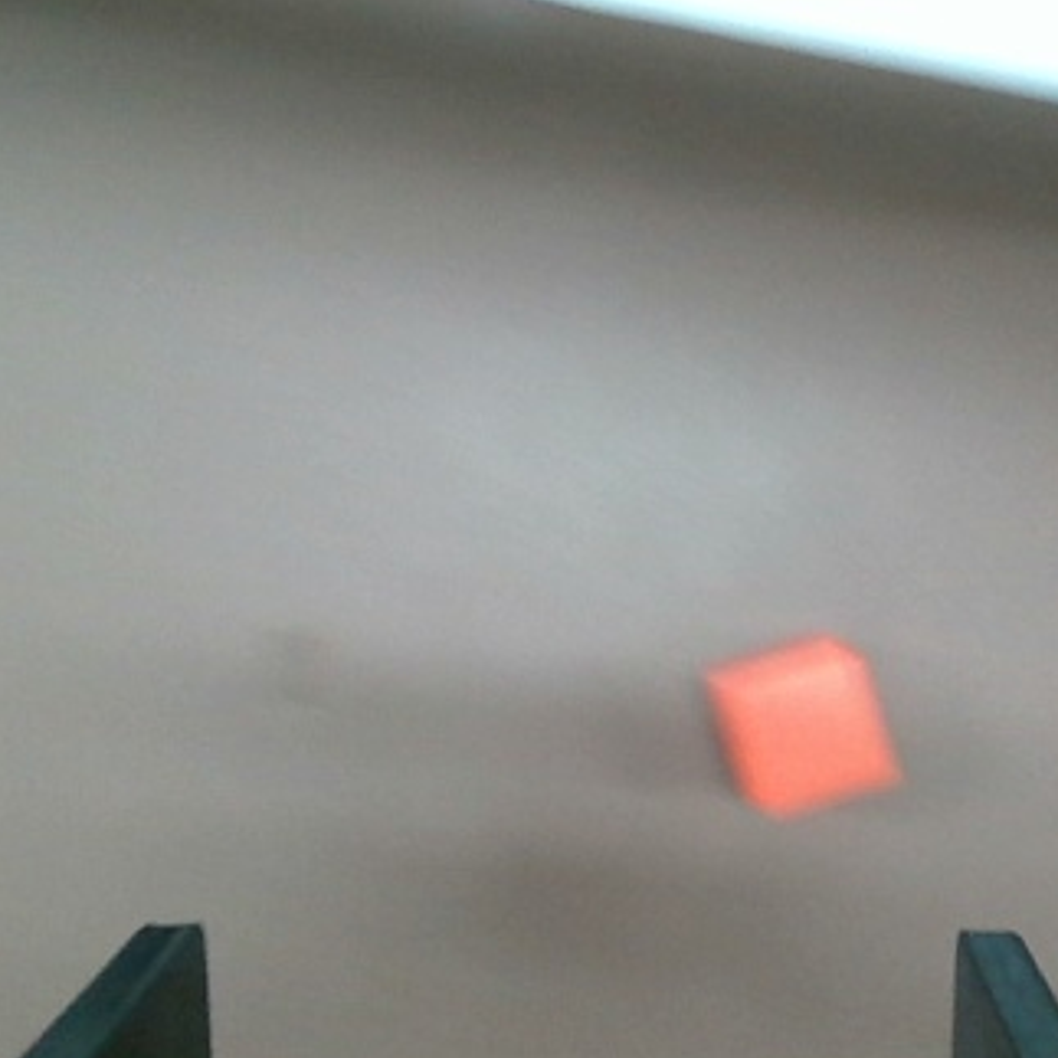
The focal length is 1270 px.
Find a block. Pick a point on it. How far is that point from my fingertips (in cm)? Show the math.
Where the fingertips would meet: at (585, 959), depth ≈ 16.4 cm
Block: at (797, 709), depth ≈ 45.5 cm
Forward = object depth - fingertip depth = 45.5 - 16.4 = 29.1 cm
Right of the fingertips ≈ 5.8 cm
Down from the fingertips ≈ 2.0 cm
Straight-line distance = √(forward² + right² + down²) = √(29.1² + 5.8² + 2.0²) = 29.7 cm
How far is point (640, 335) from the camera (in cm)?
50.7
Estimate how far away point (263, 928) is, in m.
0.486
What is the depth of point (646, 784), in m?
0.497
